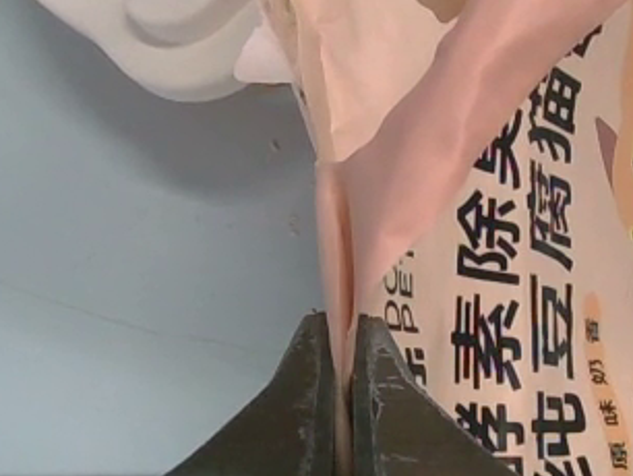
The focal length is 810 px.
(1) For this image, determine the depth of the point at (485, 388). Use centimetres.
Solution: approx. 19 cm
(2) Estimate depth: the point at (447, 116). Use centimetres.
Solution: approx. 11 cm
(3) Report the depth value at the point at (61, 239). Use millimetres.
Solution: approx. 502 mm
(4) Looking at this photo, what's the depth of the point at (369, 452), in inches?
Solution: approx. 3 in
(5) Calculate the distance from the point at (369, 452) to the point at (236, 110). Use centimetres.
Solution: approx. 40 cm
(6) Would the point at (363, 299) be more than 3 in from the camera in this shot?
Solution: yep
